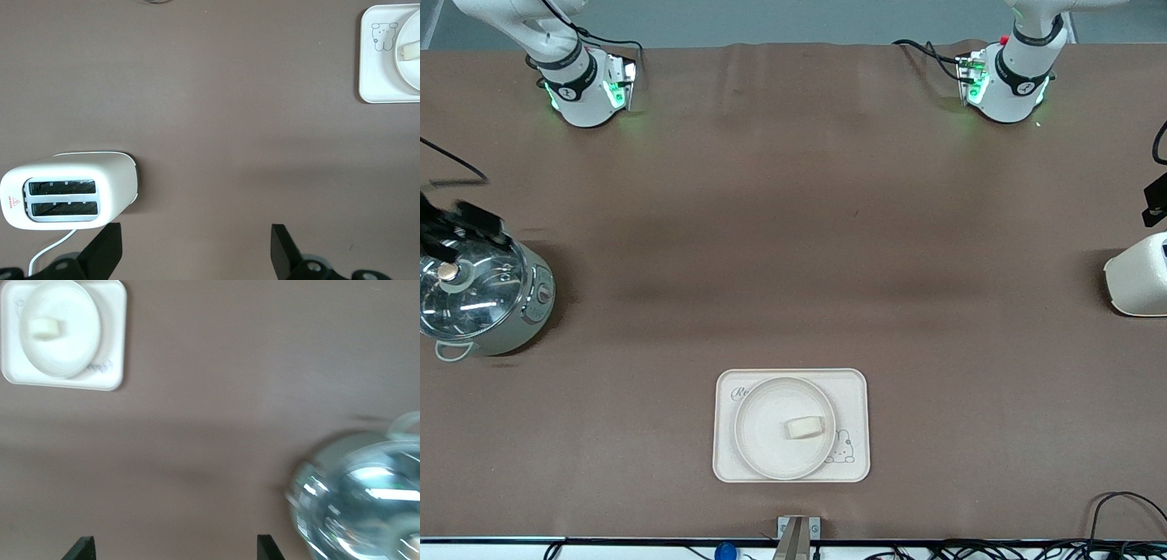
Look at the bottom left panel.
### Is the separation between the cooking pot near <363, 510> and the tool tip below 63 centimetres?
Yes.

